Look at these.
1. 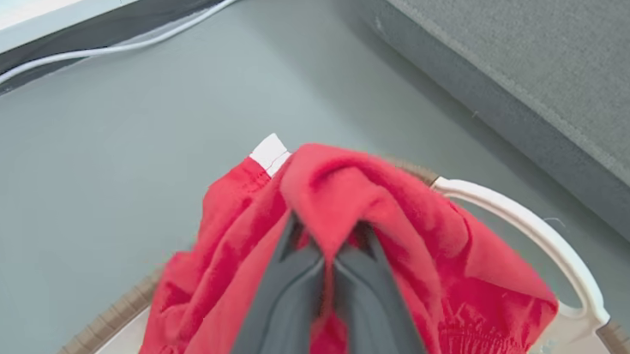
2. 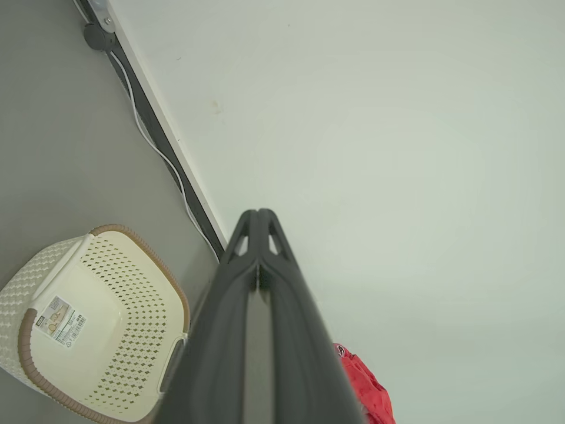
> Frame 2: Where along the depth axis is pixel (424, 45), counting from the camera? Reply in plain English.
Looks like 19 inches.
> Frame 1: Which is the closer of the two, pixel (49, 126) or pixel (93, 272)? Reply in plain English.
Pixel (93, 272) sits closer.
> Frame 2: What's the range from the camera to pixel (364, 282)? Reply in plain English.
I'd say 34 inches.
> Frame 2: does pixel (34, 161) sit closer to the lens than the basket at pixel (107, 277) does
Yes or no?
yes
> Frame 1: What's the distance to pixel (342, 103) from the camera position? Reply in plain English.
Its depth is about 17 inches.
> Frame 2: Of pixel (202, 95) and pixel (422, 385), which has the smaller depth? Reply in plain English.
The nearer one is pixel (202, 95).
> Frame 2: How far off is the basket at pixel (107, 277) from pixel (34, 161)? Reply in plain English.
About 8 inches, straight-line.
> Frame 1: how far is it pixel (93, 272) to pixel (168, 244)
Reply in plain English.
I'd say 2 inches.
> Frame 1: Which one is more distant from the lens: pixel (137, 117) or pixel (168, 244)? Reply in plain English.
It would be pixel (137, 117).
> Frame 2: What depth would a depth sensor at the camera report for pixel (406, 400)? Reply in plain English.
The depth is 51 inches.
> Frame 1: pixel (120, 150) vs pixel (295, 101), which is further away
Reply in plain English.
Pixel (295, 101), by depth.
